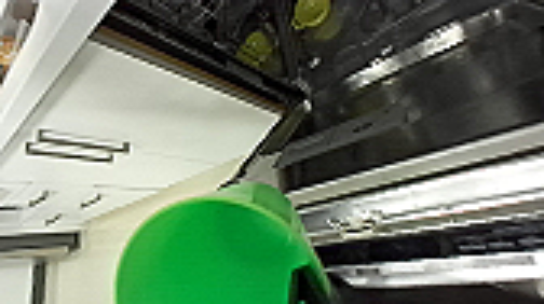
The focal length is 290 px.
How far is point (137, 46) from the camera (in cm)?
57.1
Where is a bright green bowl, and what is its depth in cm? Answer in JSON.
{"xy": [205, 250], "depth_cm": 17.7}
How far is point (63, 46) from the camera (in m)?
0.469
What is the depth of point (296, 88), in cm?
89.8
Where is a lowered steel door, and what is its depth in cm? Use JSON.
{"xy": [458, 195], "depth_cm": 25.3}
